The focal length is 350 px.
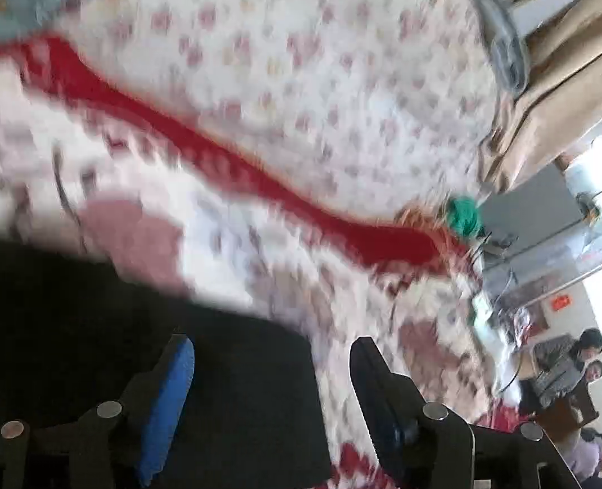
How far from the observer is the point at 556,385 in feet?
6.212

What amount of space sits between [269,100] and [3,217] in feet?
1.266

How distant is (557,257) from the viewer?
1235mm

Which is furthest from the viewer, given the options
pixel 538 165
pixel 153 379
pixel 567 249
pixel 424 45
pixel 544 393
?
pixel 544 393

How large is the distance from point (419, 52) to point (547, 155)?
0.630 meters

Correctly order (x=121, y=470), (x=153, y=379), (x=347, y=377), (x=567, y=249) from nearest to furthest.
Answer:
1. (x=121, y=470)
2. (x=153, y=379)
3. (x=347, y=377)
4. (x=567, y=249)

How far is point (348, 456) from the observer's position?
11.51 inches

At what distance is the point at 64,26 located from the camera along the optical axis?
0.878ft

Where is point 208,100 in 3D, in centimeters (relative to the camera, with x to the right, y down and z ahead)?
(-11.8, -19.1, 41.7)

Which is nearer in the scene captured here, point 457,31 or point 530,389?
point 457,31

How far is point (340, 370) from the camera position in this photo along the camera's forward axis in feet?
1.141

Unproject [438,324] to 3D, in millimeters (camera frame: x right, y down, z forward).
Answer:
(258, 145, 599)

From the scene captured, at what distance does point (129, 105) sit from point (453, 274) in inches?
26.67

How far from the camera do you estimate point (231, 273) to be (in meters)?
0.302

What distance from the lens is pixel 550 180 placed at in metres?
1.053

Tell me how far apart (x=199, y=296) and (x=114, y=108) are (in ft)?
0.736

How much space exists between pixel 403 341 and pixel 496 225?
0.659 m

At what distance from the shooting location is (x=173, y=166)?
32.6 centimetres

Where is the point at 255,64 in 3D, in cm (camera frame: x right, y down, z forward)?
(-5.7, -24.6, 42.4)

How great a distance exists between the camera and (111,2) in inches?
11.05

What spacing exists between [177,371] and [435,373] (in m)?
0.556

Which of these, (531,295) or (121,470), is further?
(531,295)
